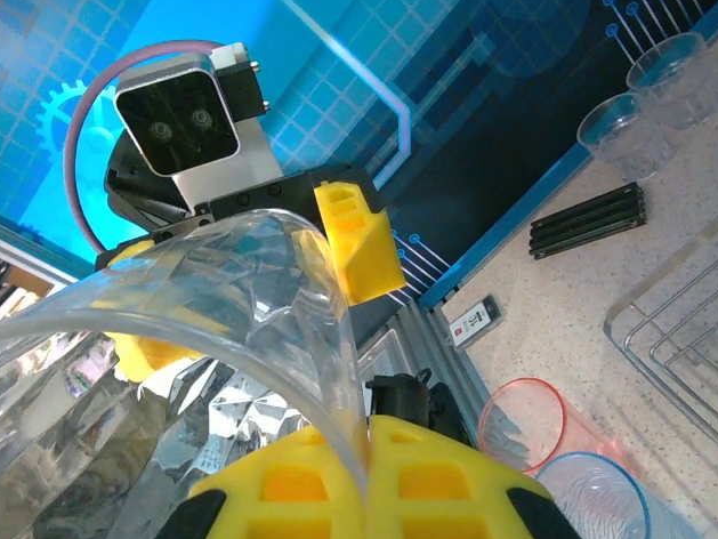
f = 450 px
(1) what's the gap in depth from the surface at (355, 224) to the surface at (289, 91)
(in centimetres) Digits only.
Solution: 45.4
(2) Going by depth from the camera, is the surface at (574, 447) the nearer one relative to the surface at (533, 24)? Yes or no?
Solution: yes
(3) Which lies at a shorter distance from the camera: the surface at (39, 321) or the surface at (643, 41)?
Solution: surface at (39, 321)
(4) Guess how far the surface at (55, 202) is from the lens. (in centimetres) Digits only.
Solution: 65.3
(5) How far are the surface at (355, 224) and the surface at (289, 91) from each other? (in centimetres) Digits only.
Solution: 51.9
